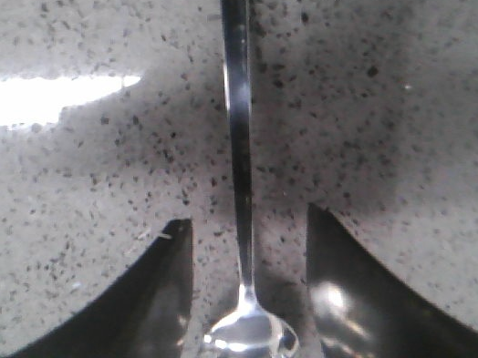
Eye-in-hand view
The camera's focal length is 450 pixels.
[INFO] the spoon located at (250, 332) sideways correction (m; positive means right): -0.001
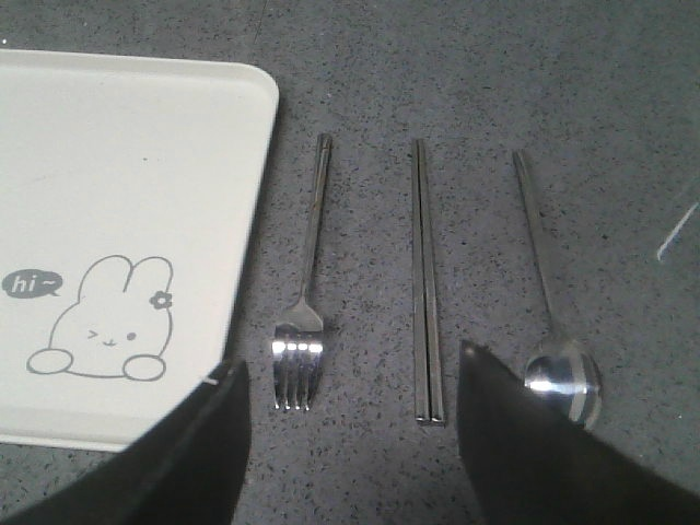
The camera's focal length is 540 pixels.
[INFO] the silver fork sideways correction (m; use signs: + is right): -0.029
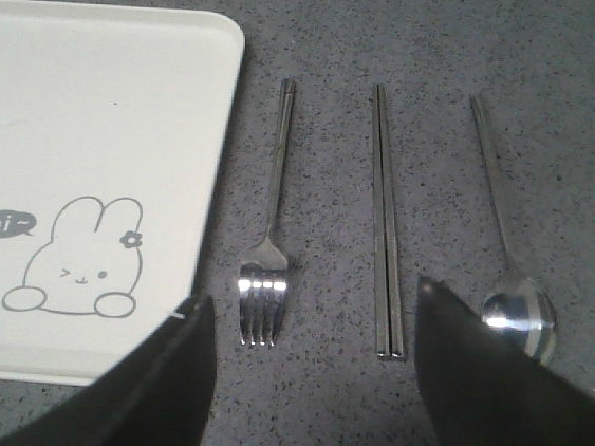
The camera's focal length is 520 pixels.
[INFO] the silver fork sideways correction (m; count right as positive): -0.027
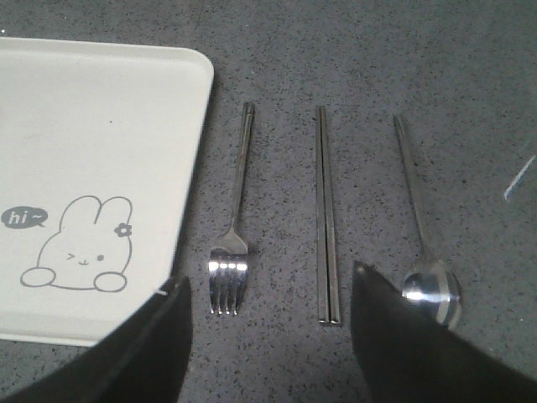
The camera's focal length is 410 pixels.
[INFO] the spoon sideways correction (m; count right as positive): +0.102
